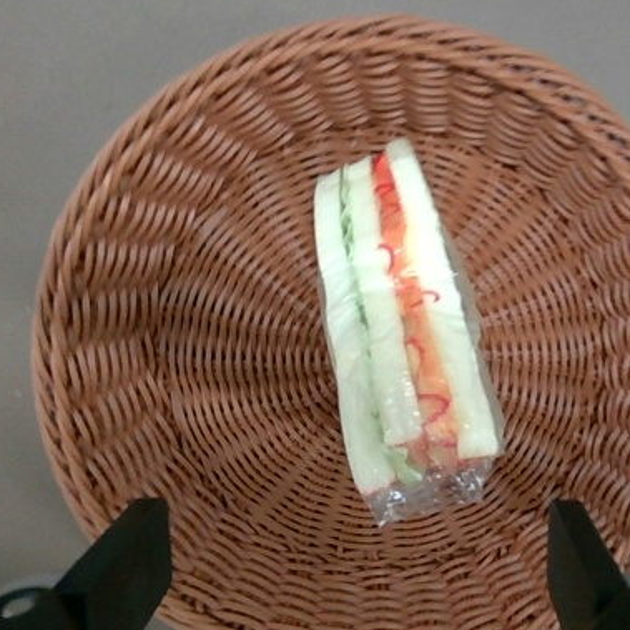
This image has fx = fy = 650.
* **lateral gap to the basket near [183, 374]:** left: 10 centimeters
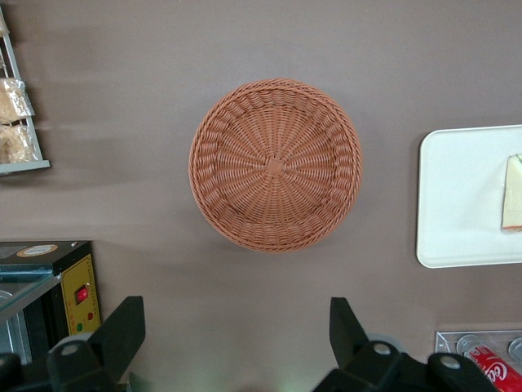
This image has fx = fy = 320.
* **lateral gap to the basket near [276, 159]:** right: 4 centimeters
